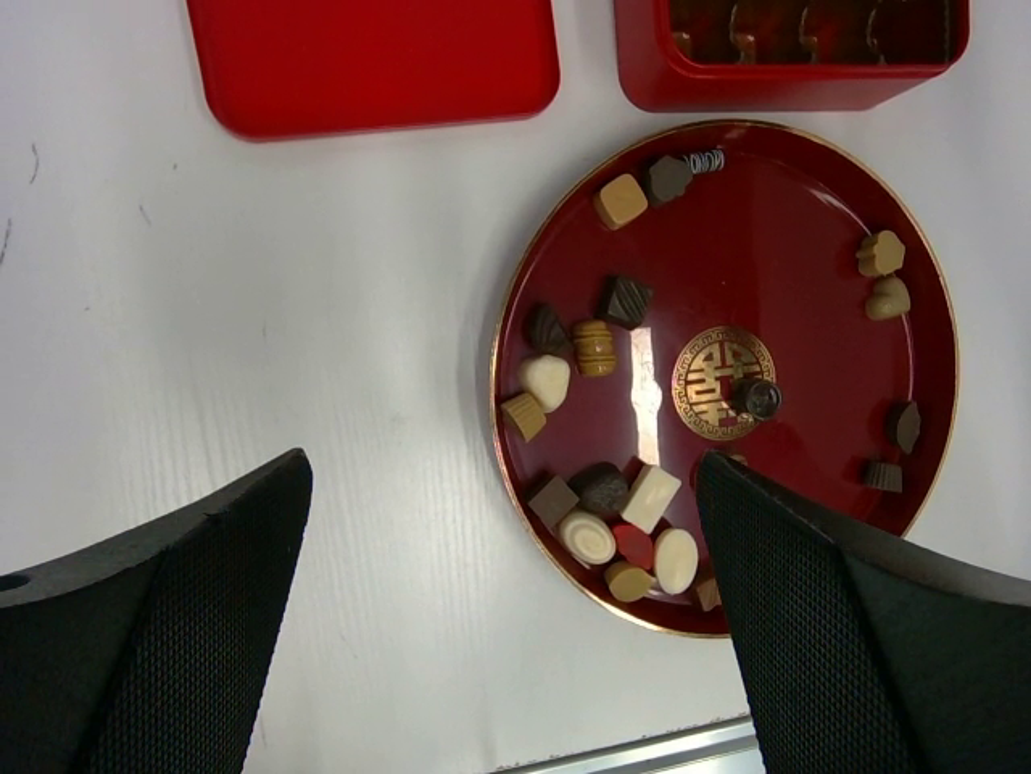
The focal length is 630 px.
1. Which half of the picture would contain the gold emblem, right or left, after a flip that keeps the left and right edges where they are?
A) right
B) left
A) right
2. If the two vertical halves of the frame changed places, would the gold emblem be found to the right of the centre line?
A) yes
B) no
B) no
